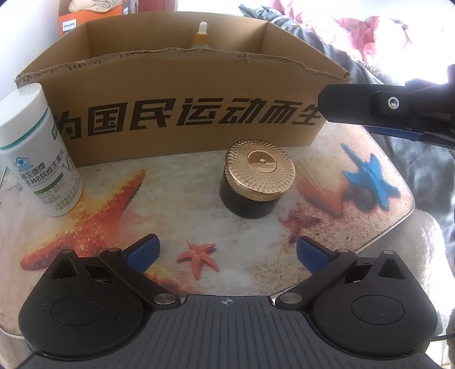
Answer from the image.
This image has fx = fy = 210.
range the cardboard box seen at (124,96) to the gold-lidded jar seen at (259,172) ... 4 inches
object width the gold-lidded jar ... 2 inches
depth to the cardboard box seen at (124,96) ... 5 inches
